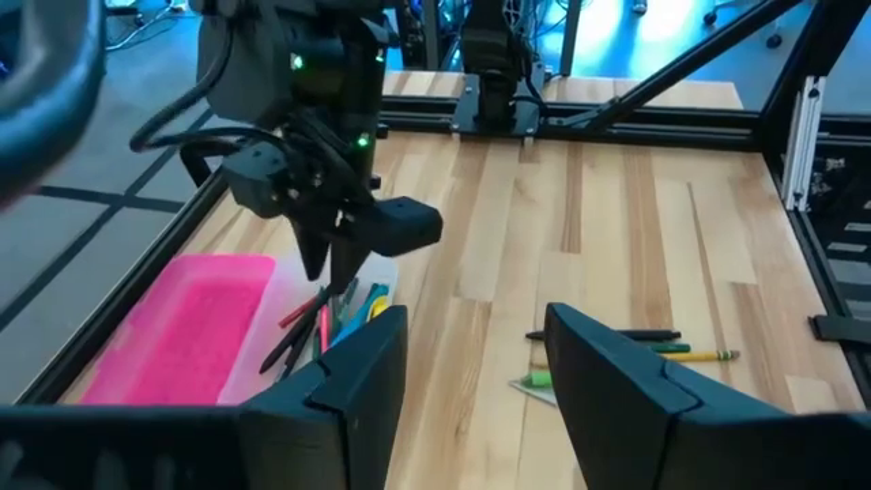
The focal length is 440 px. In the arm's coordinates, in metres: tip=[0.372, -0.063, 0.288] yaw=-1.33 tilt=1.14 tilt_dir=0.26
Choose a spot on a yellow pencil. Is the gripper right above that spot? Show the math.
Yellow pencil: at (721, 354)
Going straight down, the gripper lands: below the picture
Offset right in the picture ≈ 0.238 m
Offset up in the picture ≈ 0.154 m
Picture right, in the arm's axes = (cos(yaw), sin(yaw)) = (cos(-1.33), sin(-1.33)) = (0.238, -0.971)
Picture up, in the arm's axes = (-sin(yaw), cos(yaw)) = (0.971, 0.238)
Move = offset right × picture right + offset up × picture up = 0.238 × (0.238, -0.971) + 0.154 × (0.971, 0.238) = (0.206, -0.194) m
Target = tip + move = (0.372, -0.063) + (0.206, -0.194) = (0.578, -0.257) m
Distance to move = √(0.206² + (-0.194)²) = 0.283 m
Lined up (within 0.02 m)? 0.283 ≥ 0.02, so no
